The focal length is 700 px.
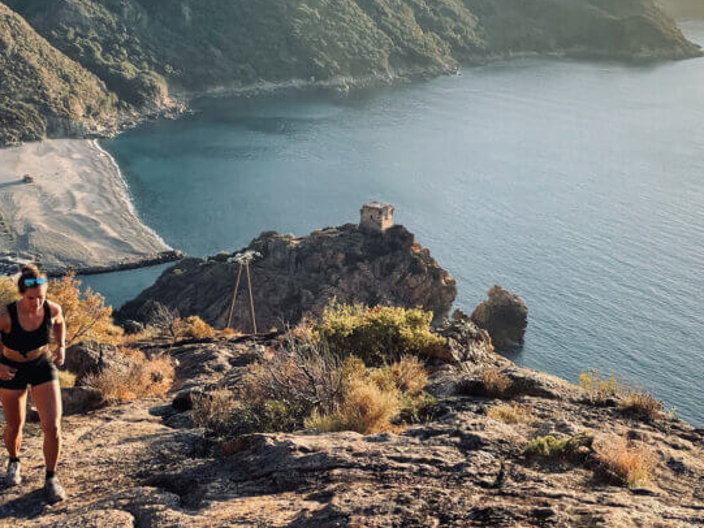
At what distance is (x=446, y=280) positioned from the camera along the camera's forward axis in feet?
178

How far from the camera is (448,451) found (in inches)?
327

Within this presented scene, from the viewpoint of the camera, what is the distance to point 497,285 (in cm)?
6134

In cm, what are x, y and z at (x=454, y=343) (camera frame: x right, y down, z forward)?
(228, 178, 1545)

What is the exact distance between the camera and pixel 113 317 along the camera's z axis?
171 ft

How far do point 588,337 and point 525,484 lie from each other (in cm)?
5065

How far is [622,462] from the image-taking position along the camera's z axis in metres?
8.04

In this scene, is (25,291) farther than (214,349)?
No

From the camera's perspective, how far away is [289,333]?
1572 cm

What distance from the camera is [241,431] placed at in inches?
389

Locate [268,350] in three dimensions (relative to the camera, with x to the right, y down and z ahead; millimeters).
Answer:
(-1924, 2011, 16203)

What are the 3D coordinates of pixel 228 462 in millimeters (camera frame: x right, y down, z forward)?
(-1514, 2438, 8610)

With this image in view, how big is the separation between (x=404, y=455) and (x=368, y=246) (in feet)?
145

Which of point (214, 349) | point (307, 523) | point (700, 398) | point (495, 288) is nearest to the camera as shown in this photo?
point (307, 523)

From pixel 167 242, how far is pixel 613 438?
2760 inches

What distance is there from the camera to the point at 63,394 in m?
11.9

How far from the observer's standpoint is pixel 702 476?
28.0 feet

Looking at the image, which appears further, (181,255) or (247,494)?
(181,255)

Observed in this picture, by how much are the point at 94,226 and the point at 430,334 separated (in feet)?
225

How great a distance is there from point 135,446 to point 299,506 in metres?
3.46

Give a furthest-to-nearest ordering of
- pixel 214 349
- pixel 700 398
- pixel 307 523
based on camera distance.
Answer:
pixel 700 398 → pixel 214 349 → pixel 307 523

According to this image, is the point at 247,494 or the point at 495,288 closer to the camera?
the point at 247,494

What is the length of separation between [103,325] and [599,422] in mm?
18976
